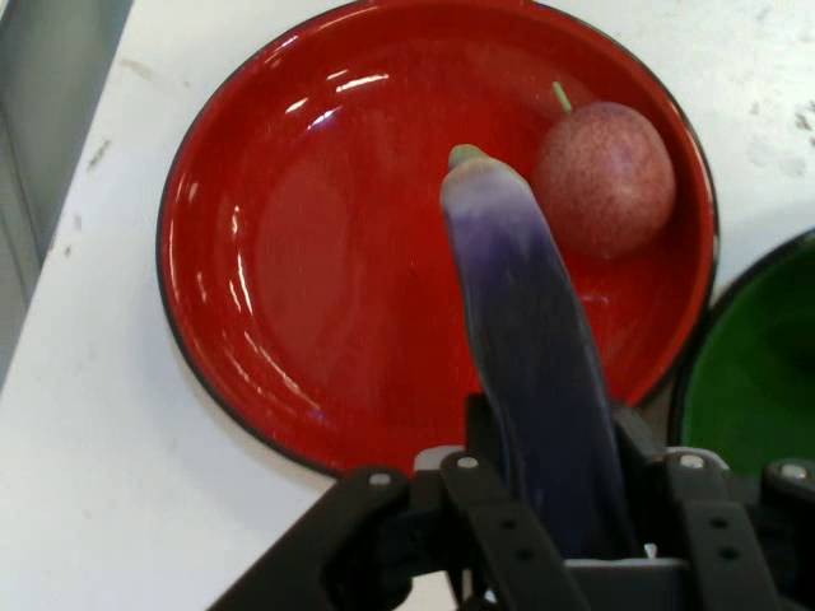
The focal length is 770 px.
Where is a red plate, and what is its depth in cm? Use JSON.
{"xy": [279, 253], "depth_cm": 36.7}
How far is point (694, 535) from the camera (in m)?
0.106
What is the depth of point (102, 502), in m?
0.341
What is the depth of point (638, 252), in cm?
34.0
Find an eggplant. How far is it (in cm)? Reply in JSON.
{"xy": [535, 371], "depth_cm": 17.0}
